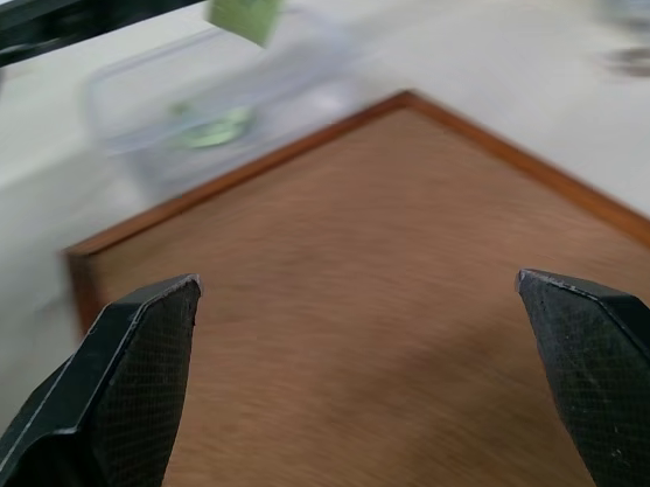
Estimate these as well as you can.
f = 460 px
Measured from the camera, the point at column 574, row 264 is 22.9cm away.
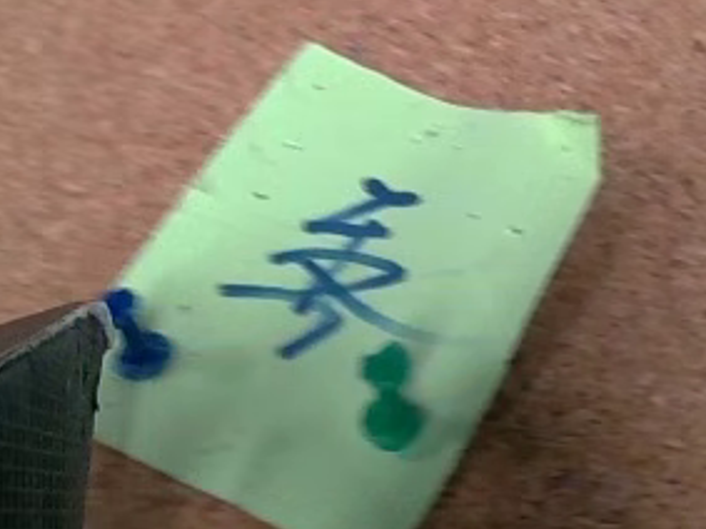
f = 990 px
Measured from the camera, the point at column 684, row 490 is 10.9cm away.
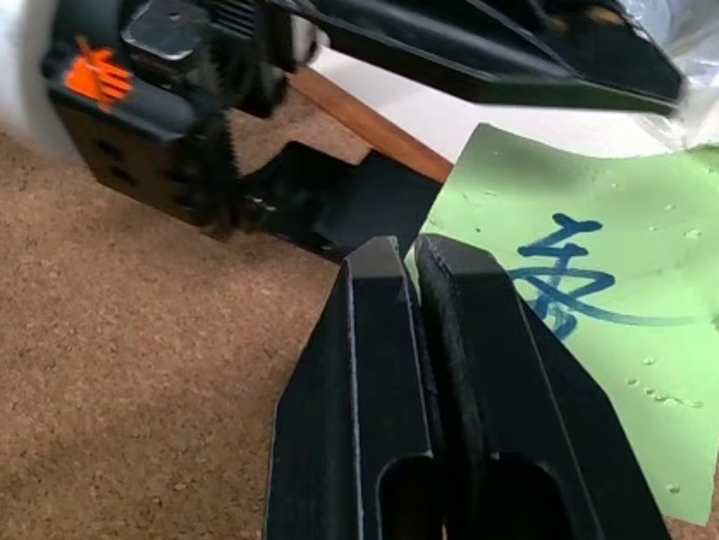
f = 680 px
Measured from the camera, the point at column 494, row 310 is 7.3cm away.
